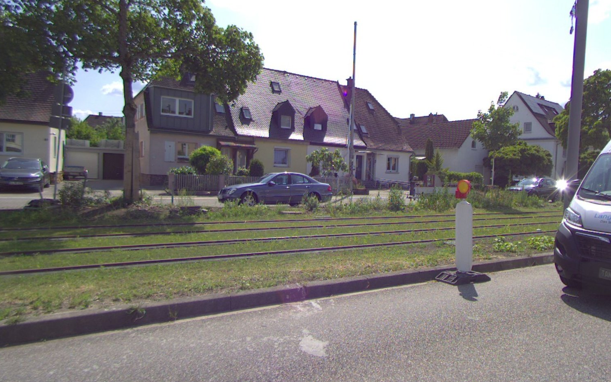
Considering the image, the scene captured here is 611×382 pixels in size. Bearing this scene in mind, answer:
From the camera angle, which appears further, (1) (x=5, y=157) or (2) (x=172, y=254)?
(1) (x=5, y=157)

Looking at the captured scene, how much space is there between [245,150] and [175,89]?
241 inches

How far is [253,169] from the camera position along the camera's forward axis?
23.7m

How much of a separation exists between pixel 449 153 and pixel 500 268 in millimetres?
37924

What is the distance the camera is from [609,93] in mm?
29877

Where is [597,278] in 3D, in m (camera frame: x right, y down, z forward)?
(4.63, 1.33, 6.14)

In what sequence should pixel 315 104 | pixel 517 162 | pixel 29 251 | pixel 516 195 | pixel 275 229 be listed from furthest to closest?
pixel 517 162
pixel 315 104
pixel 516 195
pixel 275 229
pixel 29 251

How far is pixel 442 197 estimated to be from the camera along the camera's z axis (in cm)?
1941

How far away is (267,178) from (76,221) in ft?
22.0

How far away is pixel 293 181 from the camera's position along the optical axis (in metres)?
16.3

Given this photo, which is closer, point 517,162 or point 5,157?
point 5,157

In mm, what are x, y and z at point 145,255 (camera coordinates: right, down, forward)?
(-2785, 1079, 7168)

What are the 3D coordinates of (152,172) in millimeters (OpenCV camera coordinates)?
(-9854, -1168, 26552)

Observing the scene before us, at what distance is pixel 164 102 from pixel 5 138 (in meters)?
10.3

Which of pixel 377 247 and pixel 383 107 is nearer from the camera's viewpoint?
pixel 377 247

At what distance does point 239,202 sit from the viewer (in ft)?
45.8

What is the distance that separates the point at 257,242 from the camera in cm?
869

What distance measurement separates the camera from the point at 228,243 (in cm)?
844

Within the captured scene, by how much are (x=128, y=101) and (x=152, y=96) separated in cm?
1397

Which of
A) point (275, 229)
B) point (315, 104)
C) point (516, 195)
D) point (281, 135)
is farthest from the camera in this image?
point (315, 104)

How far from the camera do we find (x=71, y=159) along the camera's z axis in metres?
31.8

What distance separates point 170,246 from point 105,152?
2824cm

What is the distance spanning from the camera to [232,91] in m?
14.7
